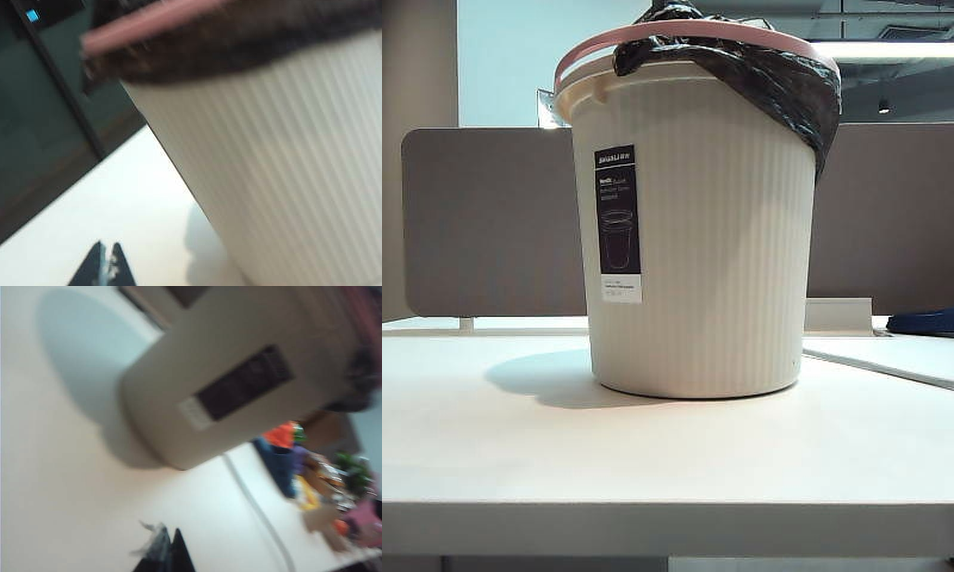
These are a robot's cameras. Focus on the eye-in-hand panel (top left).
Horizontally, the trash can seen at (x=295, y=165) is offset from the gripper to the right.
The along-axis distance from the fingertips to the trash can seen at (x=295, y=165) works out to 6.2 inches.
